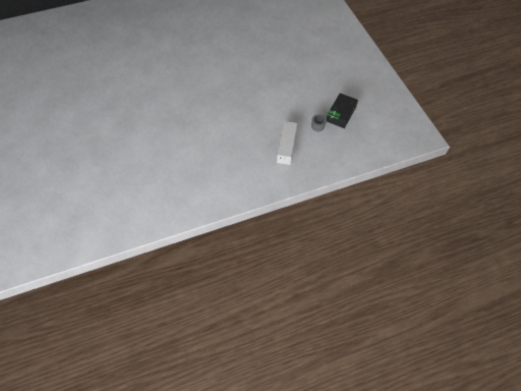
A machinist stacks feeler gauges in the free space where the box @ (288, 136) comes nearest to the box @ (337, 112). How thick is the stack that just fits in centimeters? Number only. 6.9
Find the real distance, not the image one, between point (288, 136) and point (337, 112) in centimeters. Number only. 12.4
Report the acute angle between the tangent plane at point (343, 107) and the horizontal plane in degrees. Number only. 0
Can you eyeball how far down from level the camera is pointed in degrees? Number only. 60
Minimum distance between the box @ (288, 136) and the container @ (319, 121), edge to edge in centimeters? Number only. 3.3
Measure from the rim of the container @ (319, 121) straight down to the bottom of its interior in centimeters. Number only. 1.7
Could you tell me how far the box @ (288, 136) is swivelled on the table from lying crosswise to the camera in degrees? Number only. 79
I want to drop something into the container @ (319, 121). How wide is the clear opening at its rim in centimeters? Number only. 2.2
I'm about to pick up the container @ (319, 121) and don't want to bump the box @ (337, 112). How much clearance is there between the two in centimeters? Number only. 0.7
